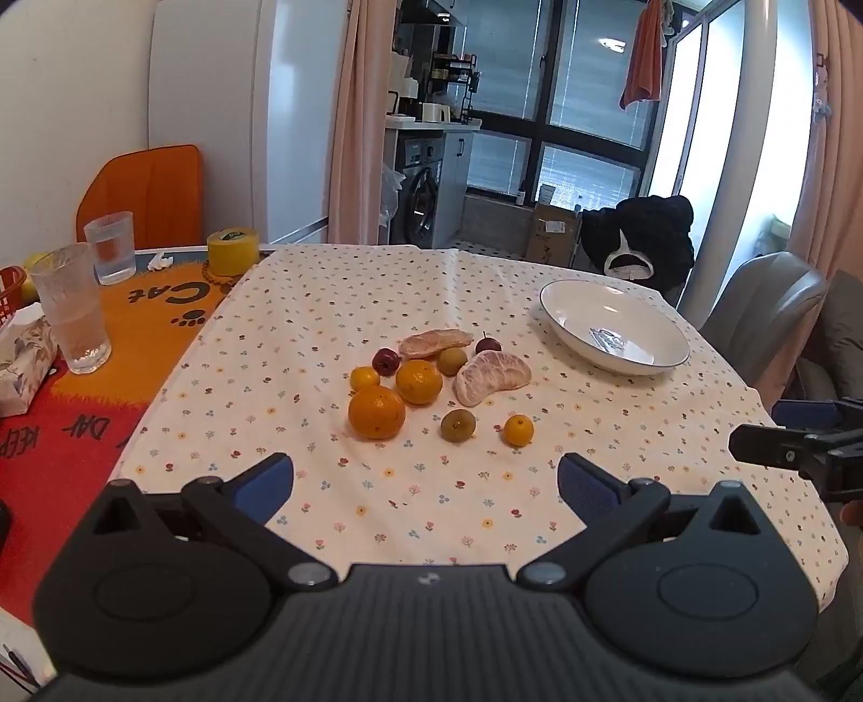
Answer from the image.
Sweeping across the image from its right edge, which of the yellow tape roll or the brown-green round fruit @ <459, 425> would the gripper draw level with first?
the brown-green round fruit
Which half of the picture (right or left) would you mask so that the yellow tape roll disappears?
left
Were the photo printed and hung upside down on a wall, which of the yellow tape roll or the brown-green round fruit @ <459, 425> would be seen nearer the floor?
the yellow tape roll
Does `assert z(the yellow tape roll) >= z(the brown-green round fruit @ <459, 425>)` pass, with z the distance along the camera's optical axis?
yes
